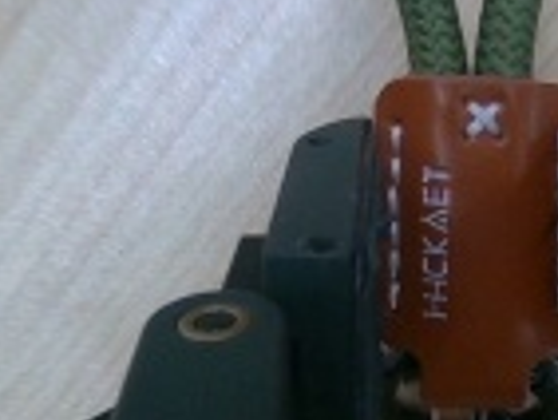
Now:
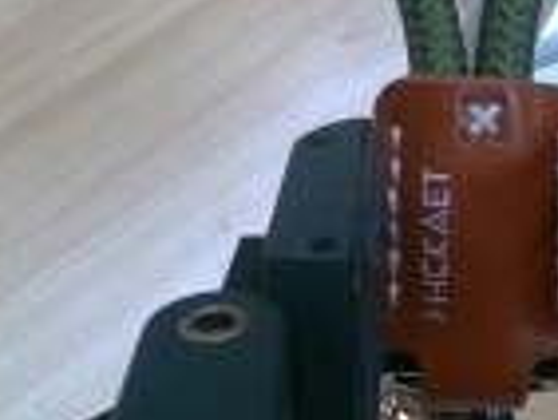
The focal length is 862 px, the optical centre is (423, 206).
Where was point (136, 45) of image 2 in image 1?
out of view
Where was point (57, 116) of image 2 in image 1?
out of view
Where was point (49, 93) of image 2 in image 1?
out of view
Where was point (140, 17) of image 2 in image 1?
out of view
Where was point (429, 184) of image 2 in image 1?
moved
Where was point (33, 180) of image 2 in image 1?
out of view
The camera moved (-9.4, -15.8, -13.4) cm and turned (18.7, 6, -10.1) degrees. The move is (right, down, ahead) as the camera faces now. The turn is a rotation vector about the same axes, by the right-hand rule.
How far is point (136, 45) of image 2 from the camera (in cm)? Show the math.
Match in image 1: out of view, so can't triangulate
Estimated depth ≈ 31.5 cm
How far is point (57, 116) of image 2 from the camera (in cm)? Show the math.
Match in image 1: out of view, so can't triangulate
Estimated depth ≈ 30.1 cm
